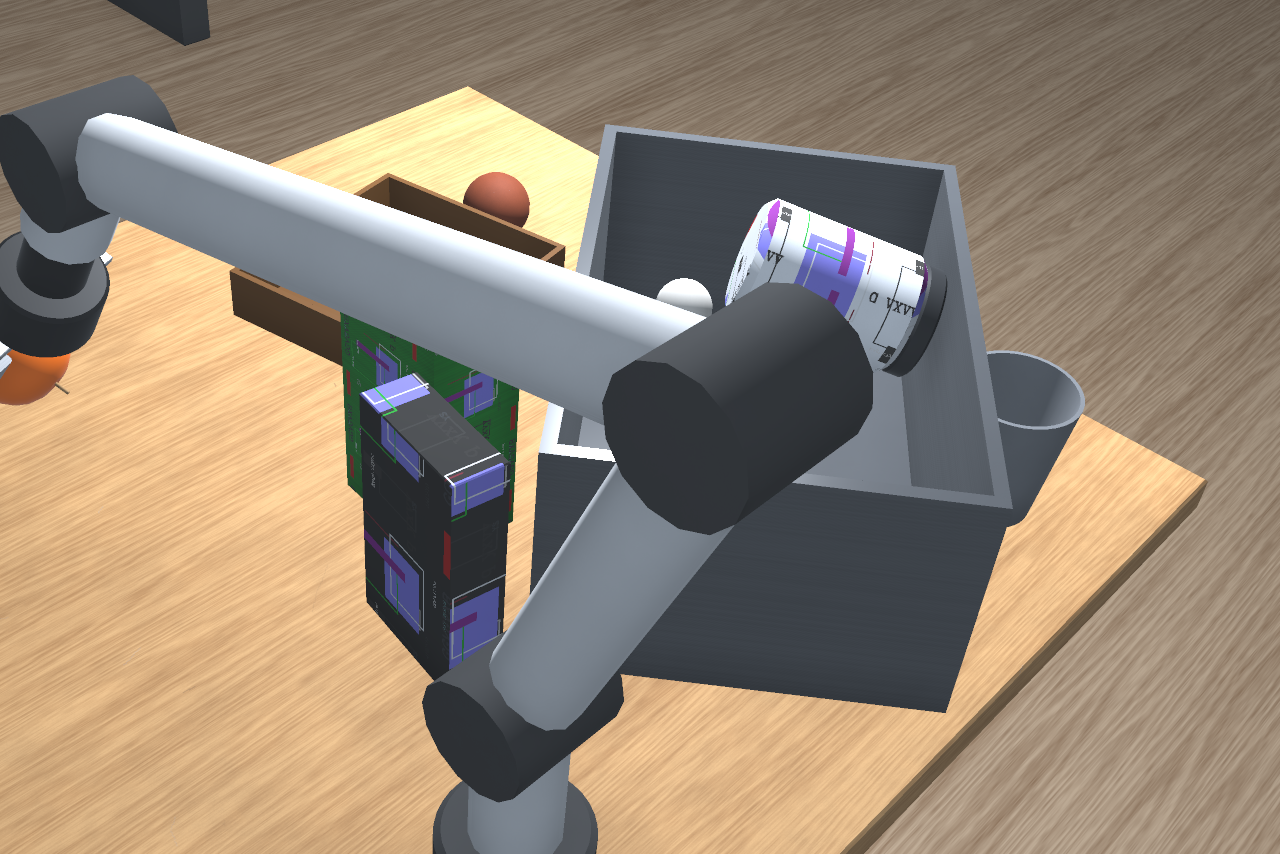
Prompt: How far is the spot at pixel (333,377) beyond the box at (432,523) as seen from the camera?
a) 0.299m
b) 0.212m
Response: a

Prompt: Need depth of the ball at (499,197) from the camera.
a) 1.956m
b) 1.264m
Response: b

Prompt: Camera-to-spot at pixel (1023,373) range?
a) 0.513m
b) 0.246m
c) 1.071m
Response: c

Prompt: Of the jar at (849,278) and the spot at pixel (1004,715), which lies nearer to the camera?
a) the jar at (849,278)
b) the spot at pixel (1004,715)
Response: a

Prompt: please estimate depth for the spot at pixel (984,308)
a) 0.687m
b) 2.508m
c) 0.360m
d) 1.313m
Response: b

